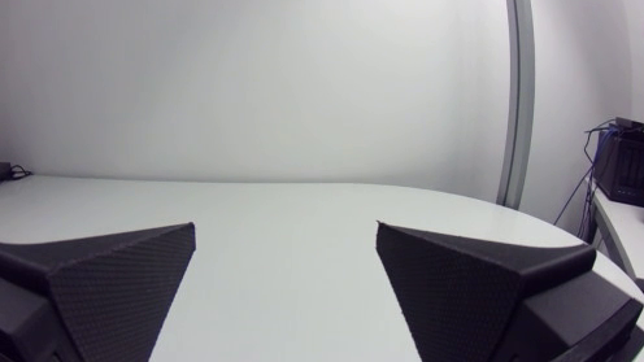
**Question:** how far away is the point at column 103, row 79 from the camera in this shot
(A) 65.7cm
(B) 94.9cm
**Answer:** A

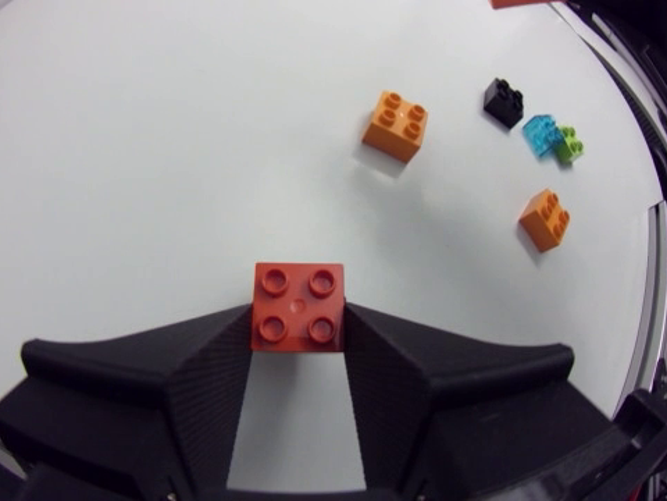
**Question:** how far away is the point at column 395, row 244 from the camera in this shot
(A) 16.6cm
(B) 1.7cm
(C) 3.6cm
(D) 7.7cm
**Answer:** A

